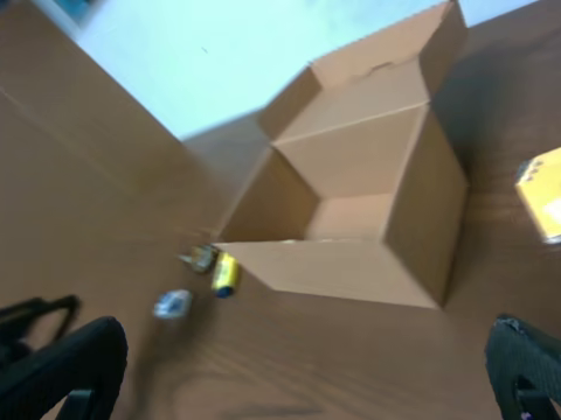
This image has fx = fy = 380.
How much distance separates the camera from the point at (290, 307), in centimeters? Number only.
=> 38.1
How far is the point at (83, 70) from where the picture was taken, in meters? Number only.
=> 0.931
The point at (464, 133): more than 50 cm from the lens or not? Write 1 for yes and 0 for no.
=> 0
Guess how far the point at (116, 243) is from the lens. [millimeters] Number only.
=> 796
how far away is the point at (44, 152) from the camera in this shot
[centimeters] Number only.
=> 87.5
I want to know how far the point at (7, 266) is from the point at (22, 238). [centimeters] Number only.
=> 6.3
